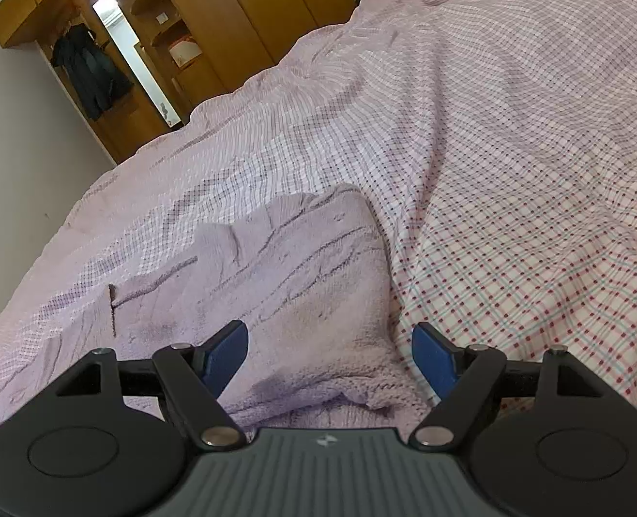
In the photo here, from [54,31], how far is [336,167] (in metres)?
3.654

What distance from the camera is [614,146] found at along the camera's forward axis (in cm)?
18.6

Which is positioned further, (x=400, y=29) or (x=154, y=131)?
(x=154, y=131)

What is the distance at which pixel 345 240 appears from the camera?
22.6 centimetres

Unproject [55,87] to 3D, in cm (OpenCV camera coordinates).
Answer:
(-246.3, -153.9, 240.0)

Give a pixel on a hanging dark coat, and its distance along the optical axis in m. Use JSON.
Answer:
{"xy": [88, 72], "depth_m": 2.230}

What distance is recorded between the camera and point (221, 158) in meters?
0.608

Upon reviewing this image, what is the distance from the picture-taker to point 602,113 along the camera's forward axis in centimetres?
21.4

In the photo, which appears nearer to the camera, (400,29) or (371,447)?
(371,447)

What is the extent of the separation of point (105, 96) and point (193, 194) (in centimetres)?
278.1

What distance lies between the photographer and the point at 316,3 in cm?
220.6

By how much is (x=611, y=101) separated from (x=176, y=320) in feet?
1.400

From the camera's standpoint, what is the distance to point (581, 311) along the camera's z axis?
123mm

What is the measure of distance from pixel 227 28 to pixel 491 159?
2713mm

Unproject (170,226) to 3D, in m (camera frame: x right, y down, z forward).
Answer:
(-0.189, -0.040, 0.434)

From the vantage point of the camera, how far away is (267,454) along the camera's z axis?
0.053 metres

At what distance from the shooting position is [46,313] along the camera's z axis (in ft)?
1.593

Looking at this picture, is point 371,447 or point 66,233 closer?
point 371,447

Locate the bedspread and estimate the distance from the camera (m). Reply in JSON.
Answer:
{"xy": [548, 231], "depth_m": 0.172}
